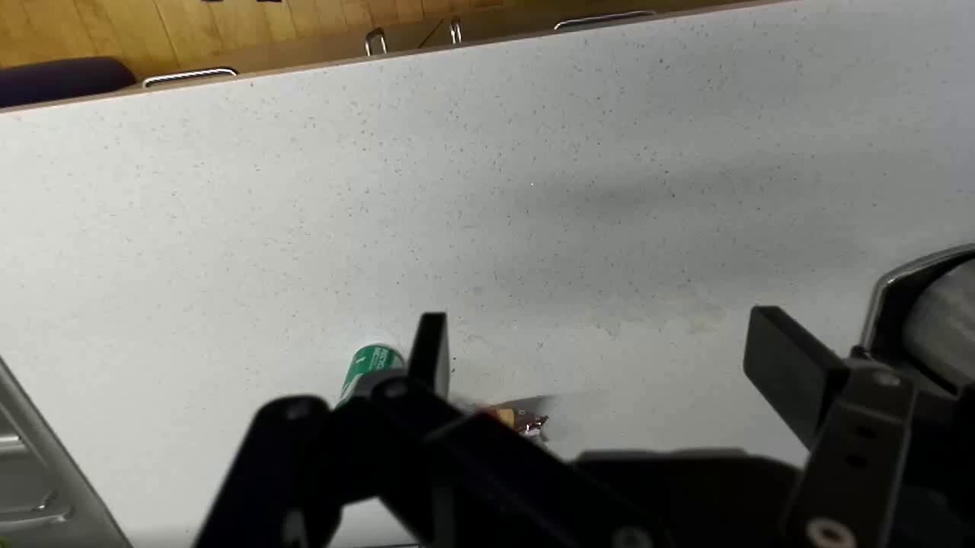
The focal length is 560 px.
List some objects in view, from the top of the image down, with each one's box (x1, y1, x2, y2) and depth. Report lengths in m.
- green can: [337, 344, 405, 406]; 0.583 m
- metal sink: [0, 360, 129, 548]; 0.749 m
- brown snack wrapper: [484, 404, 548, 437]; 0.593 m

